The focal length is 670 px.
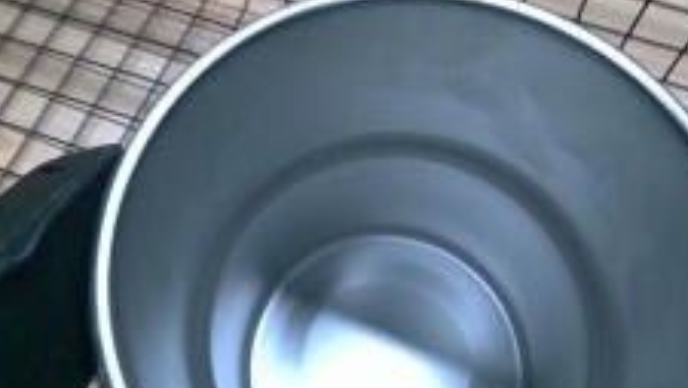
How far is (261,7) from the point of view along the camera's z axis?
204mm

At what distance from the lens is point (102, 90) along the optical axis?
191mm

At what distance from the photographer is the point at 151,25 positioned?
0.200 m

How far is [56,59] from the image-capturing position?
19.6 centimetres

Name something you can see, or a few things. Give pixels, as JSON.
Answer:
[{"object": "steel cup", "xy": [426, 264]}]

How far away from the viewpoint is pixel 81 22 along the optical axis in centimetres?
20.1

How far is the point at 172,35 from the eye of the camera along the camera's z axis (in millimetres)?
199

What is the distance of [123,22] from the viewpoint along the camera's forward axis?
201mm

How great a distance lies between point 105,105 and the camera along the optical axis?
188mm
